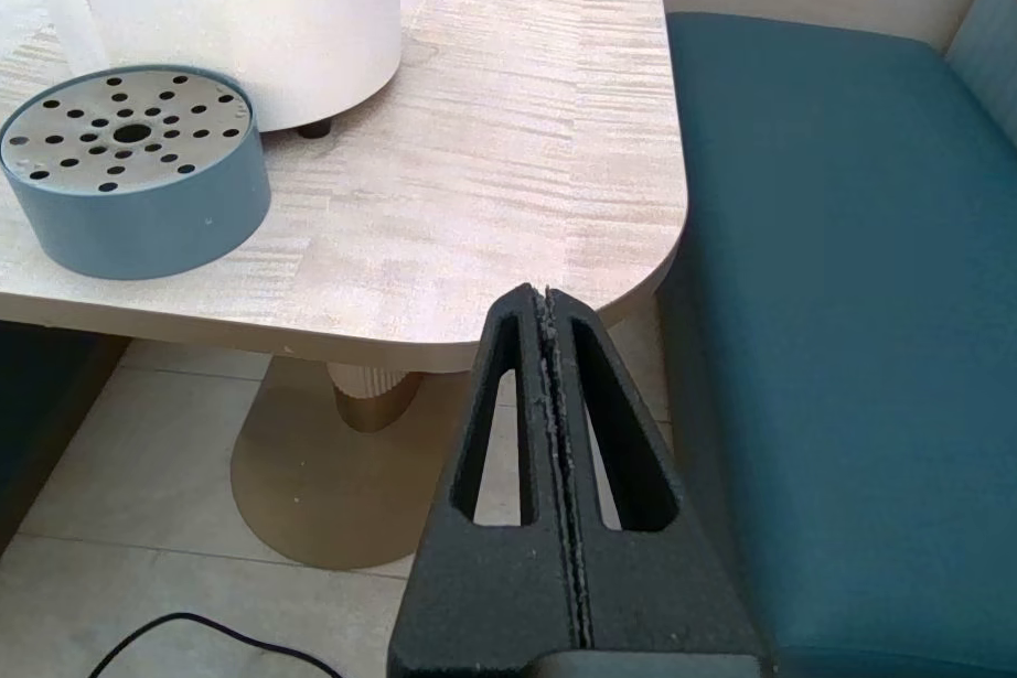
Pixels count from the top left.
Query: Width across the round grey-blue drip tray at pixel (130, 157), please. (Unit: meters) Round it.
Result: 0.11 meters
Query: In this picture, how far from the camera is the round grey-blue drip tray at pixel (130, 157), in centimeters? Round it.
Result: 33 centimeters
